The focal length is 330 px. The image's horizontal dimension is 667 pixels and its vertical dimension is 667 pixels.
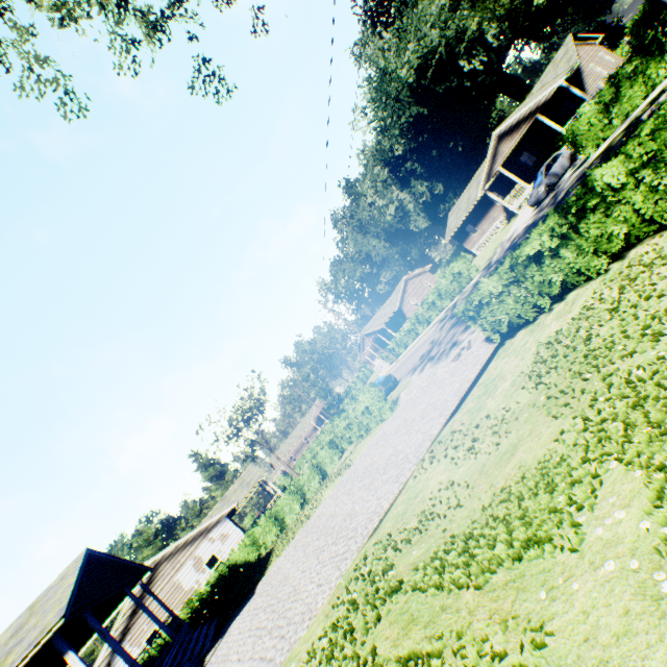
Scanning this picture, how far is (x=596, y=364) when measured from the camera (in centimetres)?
549

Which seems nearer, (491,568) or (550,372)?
(491,568)

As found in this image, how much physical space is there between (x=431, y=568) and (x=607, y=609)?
186 centimetres

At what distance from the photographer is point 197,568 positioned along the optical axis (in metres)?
23.9

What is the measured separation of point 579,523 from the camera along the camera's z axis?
3242mm

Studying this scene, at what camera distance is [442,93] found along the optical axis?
4556 cm

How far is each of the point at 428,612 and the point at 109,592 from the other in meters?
17.2

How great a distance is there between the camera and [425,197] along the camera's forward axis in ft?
190

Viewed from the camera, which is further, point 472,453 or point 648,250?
point 648,250

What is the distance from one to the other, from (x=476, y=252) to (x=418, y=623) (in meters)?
47.6

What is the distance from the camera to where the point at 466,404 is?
382 inches

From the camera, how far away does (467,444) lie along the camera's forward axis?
286 inches

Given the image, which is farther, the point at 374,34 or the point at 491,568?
the point at 374,34

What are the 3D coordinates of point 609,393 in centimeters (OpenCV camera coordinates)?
(369, 80, 447)

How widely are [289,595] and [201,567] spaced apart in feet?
62.8

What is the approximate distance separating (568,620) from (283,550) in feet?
53.7

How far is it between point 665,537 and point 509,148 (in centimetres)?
3658

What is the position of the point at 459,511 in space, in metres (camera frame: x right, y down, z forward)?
(2.02, 2.85, 5.36)

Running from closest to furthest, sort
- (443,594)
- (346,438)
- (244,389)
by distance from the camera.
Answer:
(443,594) < (346,438) < (244,389)

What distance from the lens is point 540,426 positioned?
17.5ft

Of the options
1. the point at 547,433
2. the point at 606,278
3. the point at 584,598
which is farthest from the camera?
the point at 606,278

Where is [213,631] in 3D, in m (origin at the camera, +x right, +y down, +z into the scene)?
(-5.16, 12.76, 14.30)

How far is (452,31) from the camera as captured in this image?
38781mm
